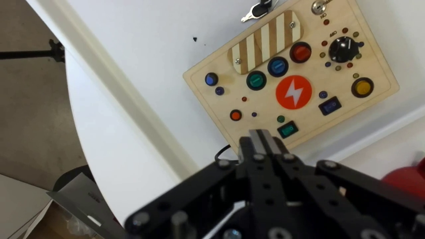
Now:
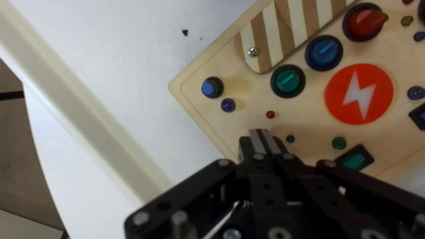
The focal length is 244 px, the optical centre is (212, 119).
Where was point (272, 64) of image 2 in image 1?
[248, 69]
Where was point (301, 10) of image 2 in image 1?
[267, 41]
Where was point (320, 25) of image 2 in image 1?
[277, 51]
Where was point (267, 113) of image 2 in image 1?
[242, 97]
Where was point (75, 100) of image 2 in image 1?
[109, 75]
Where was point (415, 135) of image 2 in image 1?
[321, 117]
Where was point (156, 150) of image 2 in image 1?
[165, 115]
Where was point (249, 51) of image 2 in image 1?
[236, 60]
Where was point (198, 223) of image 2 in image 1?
on the gripper
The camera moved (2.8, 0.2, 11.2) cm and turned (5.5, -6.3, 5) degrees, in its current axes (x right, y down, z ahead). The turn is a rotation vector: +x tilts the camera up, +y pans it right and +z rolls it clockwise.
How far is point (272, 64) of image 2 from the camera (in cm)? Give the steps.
Match in image 1: (248, 69)
Lens distortion: small
With the camera's turn undone = (248, 69) rotated by (-5.5, 6.3, -5) degrees = (272, 88)
Shift in y = 88 - 64 = 24 px
Pixels from centre = 88 - 119 = -31 px
Depth = (focal length × move down - pixels from centre × move ahead) / shift = (244 × 0.2 - (-31) × 11.2) / 24 = (48.8 - (-347.2)) / 24 = 396 / 24 = 16.5 cm
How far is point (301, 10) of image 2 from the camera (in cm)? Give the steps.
Match in image 1: (267, 41)
Lens distortion: small
With the camera's turn undone = (267, 41) rotated by (-5.5, 6.3, -5) degrees = (288, 59)
Shift in y = 59 - 10 = 49 px
Pixels from centre = 59 - 119 = -60 px
Depth = (focal length × move down - pixels from centre × move ahead) / shift = (244 × 0.2 - (-60) × 11.2) / 49 = (48.8 - (-672)) / 49 = 720.8 / 49 = 14.7 cm
